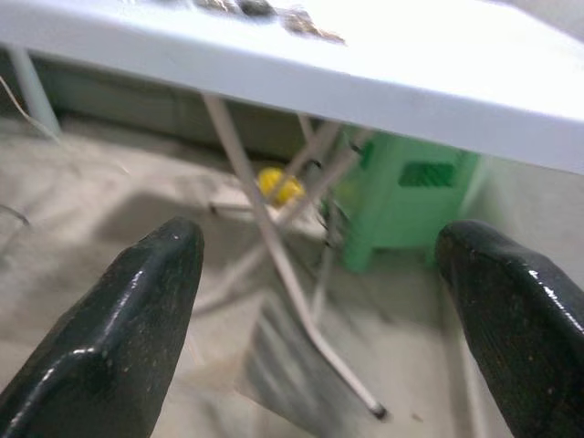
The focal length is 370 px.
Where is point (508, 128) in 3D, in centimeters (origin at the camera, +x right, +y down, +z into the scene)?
(16.1, -6.3, 27.1)

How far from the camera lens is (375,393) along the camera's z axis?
847 mm

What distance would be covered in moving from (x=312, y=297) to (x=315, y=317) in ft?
0.599

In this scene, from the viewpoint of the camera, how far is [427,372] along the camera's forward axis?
2.951 feet

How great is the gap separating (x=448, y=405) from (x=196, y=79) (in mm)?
889

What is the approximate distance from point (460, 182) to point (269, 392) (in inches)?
28.45

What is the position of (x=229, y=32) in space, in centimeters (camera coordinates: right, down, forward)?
(-4.7, -14.1, 28.8)

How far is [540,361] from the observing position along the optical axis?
6.3 cm

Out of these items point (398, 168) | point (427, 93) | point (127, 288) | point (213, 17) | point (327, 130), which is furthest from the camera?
point (398, 168)

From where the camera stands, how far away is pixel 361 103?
28.1 cm

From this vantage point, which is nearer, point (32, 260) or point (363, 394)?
point (363, 394)

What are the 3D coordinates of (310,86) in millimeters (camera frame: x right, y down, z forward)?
(15, -97, 282)

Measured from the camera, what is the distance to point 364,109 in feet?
0.932

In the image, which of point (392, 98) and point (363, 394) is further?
point (363, 394)

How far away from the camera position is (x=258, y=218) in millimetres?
644

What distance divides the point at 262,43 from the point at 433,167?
2.849 feet

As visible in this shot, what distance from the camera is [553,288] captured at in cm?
6.4

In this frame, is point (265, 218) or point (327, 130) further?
point (327, 130)

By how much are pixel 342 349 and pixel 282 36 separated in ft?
2.621

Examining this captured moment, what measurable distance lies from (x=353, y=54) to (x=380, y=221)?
0.771 m

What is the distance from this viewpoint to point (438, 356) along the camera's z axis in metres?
0.939

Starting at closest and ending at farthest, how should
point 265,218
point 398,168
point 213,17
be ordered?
1. point 213,17
2. point 265,218
3. point 398,168

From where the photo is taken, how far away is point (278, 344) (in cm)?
90.6
